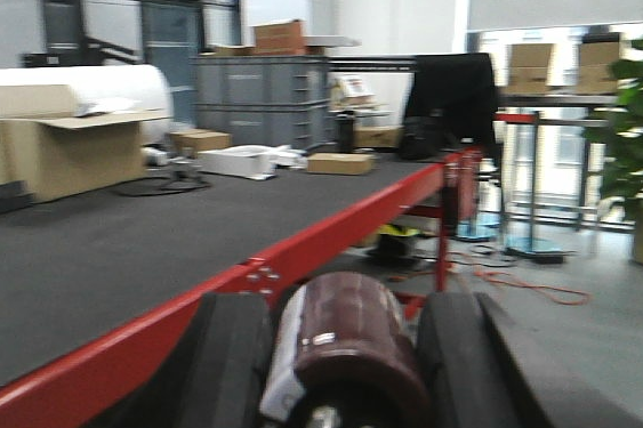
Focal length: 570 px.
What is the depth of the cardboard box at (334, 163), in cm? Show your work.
Physical size ≈ 21.8 cm
Edges: (308, 163), (372, 163)
Apparent size = 372 - 308 = 64 px
Depth = focal length × physical size / apparent size = 570 × 21.8 / 64 = 194.2 cm
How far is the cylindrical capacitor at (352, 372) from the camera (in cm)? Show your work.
Physical size ≈ 2.4 cm
Edges: (271, 372), (418, 372)
Apparent size = 418 - 271 = 147 px
Depth = focal length × physical size / apparent size = 570 × 2.4 / 147 = 9.3 cm
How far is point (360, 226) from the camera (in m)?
1.518
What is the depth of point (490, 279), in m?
2.674
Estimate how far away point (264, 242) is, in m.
1.238
